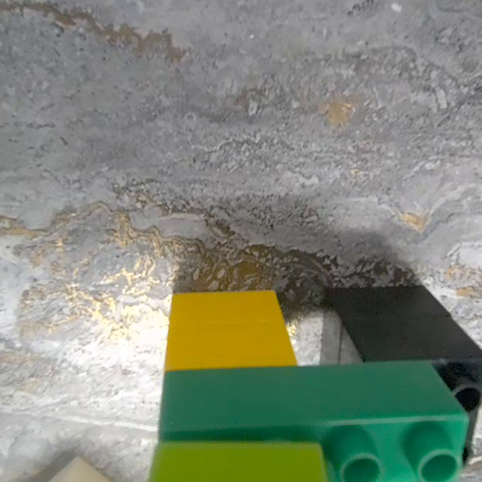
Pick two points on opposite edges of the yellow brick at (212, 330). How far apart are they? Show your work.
Real size ~ 3.0 cm
Endpoints: (167, 332), (286, 327)
Size in pixels = sqrt((286 - 167)**2 + (332 - 327)**2) = 119 px
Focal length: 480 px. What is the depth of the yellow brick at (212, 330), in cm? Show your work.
Distance from the camera = focal length * real size / size in pixels = 480 * 3.0 / 119 = 12.1 cm
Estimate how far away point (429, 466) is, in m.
0.091
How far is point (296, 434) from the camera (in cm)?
8.7
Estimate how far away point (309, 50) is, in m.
0.122
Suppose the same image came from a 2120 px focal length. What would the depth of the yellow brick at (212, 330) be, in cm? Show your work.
Distance from the camera = focal length * real size / size in pixels = 2120 * 3.0 / 119 = 53.4 cm
